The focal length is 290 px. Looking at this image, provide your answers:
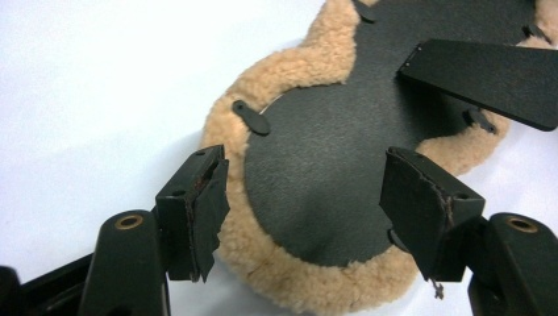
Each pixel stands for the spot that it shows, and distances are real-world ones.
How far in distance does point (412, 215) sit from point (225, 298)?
9.8 centimetres

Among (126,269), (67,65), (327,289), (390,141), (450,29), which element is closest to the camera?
(126,269)

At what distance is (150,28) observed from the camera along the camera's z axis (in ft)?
0.82

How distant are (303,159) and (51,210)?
0.434 ft

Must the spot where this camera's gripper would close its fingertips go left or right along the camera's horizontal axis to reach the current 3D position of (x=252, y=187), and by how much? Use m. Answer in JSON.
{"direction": "left", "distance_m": 0.022}

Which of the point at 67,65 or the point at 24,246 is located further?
the point at 67,65

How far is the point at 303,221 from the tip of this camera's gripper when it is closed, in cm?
2.6

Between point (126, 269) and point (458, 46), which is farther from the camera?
point (458, 46)

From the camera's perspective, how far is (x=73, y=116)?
183mm

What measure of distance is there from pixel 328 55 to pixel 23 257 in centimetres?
17.7

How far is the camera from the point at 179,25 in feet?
0.85

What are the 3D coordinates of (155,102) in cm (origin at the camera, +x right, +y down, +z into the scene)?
(-8.7, -4.0, 20.2)

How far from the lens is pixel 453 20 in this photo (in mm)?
180

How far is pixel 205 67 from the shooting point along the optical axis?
0.23 m

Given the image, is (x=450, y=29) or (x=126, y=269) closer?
(x=126, y=269)

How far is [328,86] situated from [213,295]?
4.65 inches

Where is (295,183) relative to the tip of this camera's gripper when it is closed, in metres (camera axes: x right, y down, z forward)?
(-0.002, 0.004, 0.018)

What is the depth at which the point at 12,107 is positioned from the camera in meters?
0.18

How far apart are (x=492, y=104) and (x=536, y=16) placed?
0.13 m

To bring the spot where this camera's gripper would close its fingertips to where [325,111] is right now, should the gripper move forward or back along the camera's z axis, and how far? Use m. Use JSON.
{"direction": "forward", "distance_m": 0.030}

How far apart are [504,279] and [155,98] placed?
21.0 cm

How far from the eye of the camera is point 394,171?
0.09 metres

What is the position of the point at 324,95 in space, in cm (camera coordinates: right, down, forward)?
(2.3, -3.2, 14.6)

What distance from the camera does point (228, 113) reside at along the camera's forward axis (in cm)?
12.9

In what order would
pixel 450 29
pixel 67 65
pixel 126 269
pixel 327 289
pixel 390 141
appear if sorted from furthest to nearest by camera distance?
pixel 67 65, pixel 450 29, pixel 390 141, pixel 327 289, pixel 126 269

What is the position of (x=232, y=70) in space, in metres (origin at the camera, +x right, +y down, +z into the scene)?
(-0.039, -0.072, 0.235)

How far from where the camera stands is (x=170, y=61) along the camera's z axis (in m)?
0.23
